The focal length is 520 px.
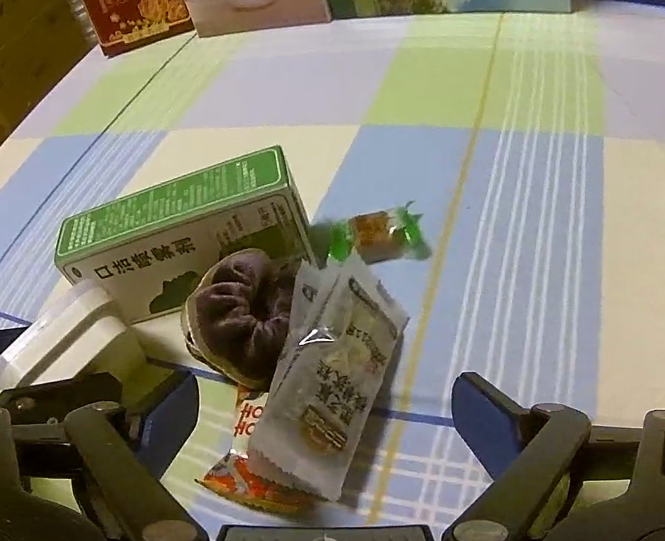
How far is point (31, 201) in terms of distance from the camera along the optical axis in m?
0.360

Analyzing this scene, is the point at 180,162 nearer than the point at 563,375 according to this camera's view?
No

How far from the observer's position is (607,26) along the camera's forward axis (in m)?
0.341

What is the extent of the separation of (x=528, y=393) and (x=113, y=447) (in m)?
0.162

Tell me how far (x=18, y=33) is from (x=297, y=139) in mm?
1022

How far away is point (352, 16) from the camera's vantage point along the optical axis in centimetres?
41.6

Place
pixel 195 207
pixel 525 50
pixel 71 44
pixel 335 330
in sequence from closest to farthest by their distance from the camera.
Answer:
pixel 335 330
pixel 195 207
pixel 525 50
pixel 71 44

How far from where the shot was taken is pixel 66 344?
0.632ft

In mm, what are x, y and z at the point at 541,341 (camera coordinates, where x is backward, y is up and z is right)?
(-206, -30, 86)

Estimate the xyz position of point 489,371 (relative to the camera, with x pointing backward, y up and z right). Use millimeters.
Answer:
(-204, -41, 63)

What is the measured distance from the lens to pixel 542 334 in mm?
208

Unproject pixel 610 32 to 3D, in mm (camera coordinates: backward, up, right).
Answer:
(-335, 180, 214)

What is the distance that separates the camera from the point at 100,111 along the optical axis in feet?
1.381

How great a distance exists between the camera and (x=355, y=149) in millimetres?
307

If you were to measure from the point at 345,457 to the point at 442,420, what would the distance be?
0.138 feet

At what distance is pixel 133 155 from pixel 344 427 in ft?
0.892

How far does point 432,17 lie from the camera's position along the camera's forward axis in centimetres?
39.4

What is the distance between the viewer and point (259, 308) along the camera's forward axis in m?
0.214

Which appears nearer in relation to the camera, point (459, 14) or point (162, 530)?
point (162, 530)

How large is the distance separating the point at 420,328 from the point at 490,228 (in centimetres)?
6.4

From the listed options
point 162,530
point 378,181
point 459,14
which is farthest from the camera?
point 459,14

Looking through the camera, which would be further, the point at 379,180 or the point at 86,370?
the point at 379,180

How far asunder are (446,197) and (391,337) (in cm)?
9.2
